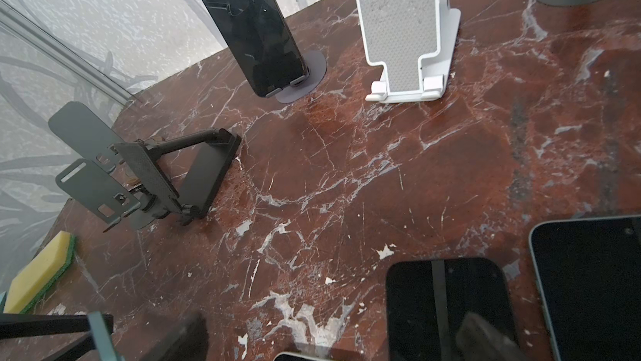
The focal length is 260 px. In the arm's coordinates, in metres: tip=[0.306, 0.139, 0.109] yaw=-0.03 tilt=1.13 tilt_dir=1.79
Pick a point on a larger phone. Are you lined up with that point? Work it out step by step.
Larger phone: at (619, 304)
Where the gripper would land if it went straight down: (397, 341)
Offset right in the picture ≈ 0.111 m
Offset up in the picture ≈ 0.009 m
Picture right, in the arm's axes = (cos(yaw), sin(yaw)) = (cos(-0.03), sin(-0.03)) = (1.000, -0.030)
Picture up, in the arm's axes = (-sin(yaw), cos(yaw)) = (0.030, 1.000)
Move = offset right × picture right + offset up × picture up = 0.111 × (1.000, -0.030) + 0.009 × (0.030, 1.000) = (0.111, 0.006) m
Target = tip + move = (0.306, 0.139) + (0.111, 0.006) = (0.417, 0.145) m
Length of the move = √(0.111² + 0.006²) = 0.111 m
Lined up (within 0.02 m)? 0.111 ≥ 0.02, so no
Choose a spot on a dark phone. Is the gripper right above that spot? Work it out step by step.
Dark phone: at (446, 324)
Where the gripper would land if it went straight down: (397, 341)
Offset right in the picture ≈ 0.031 m
Offset up in the picture ≈ 0.006 m
Picture right, in the arm's axes = (cos(yaw), sin(yaw)) = (cos(-0.03), sin(-0.03)) = (1.000, -0.030)
Picture up, in the arm's axes = (-sin(yaw), cos(yaw)) = (0.030, 1.000)
Move = offset right × picture right + offset up × picture up = 0.031 × (1.000, -0.030) + 0.006 × (0.030, 1.000) = (0.031, 0.005) m
Target = tip + move = (0.306, 0.139) + (0.031, 0.005) = (0.337, 0.144) m
Length of the move = √(0.031² + 0.005²) = 0.031 m
Lined up (within 0.02 m)? 0.031 ≥ 0.02, so no
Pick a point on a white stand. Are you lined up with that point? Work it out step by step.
White stand: at (403, 26)
Where the gripper would land if it went straight down: (397, 341)
Offset right in the picture ≈ 0.053 m
Offset up in the picture ≈ 0.202 m
Picture right, in the arm's axes = (cos(yaw), sin(yaw)) = (cos(-0.03), sin(-0.03)) = (1.000, -0.030)
Picture up, in the arm's axes = (-sin(yaw), cos(yaw)) = (0.030, 1.000)
Move = offset right × picture right + offset up × picture up = 0.053 × (1.000, -0.030) + 0.202 × (0.030, 1.000) = (0.059, 0.200) m
Target = tip + move = (0.306, 0.139) + (0.059, 0.200) = (0.365, 0.339) m
Length of the move = √(0.059² + 0.200²) = 0.209 m
Lined up (within 0.02 m)? 0.209 ≥ 0.02, so no
